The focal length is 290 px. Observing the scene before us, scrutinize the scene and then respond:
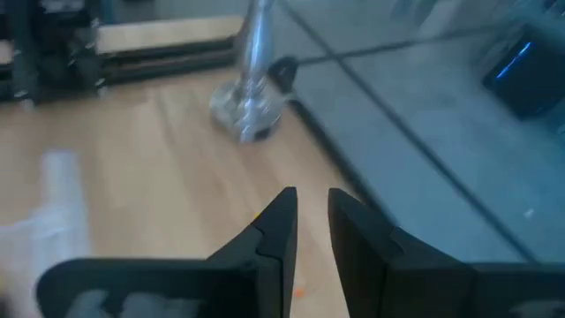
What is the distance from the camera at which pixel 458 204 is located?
179.5cm

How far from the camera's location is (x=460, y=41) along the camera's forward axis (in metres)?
2.52

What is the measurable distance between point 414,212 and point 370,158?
41.9cm

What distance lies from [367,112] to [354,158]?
49.6 centimetres

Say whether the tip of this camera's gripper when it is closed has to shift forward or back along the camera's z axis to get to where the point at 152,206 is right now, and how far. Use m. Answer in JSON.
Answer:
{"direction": "forward", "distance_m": 0.287}

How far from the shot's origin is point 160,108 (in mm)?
504

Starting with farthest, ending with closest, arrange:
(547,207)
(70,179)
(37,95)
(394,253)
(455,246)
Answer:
1. (547,207)
2. (455,246)
3. (37,95)
4. (70,179)
5. (394,253)

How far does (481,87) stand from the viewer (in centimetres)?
266.1

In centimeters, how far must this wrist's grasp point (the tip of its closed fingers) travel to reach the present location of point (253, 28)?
34.8

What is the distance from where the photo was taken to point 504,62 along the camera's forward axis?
7.666 feet

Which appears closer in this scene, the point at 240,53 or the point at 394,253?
the point at 394,253

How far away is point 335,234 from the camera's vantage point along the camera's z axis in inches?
3.68

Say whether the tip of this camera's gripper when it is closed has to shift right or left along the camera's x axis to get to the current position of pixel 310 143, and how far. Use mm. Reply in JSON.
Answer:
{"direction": "right", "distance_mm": 41}

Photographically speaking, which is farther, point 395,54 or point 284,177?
point 395,54

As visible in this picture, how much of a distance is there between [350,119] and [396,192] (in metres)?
0.60

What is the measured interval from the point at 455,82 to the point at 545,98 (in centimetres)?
64.9

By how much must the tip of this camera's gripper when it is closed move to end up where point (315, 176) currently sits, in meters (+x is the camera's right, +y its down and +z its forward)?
(0.046, 0.010, 0.381)

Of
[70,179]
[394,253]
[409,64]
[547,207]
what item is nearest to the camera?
[394,253]

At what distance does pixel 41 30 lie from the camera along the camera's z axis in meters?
0.39

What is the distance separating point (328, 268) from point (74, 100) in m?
0.49

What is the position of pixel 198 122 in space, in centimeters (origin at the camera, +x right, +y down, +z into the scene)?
(-14.7, -6.5, 50.3)

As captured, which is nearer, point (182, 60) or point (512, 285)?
point (512, 285)

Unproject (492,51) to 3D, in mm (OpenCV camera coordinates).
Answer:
(1765, -908, 2390)

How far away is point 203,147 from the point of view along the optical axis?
474 mm

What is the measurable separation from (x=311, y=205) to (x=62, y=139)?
391 millimetres

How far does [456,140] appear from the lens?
85.29 inches

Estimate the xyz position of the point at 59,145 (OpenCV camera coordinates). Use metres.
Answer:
(-0.329, -0.021, 0.420)
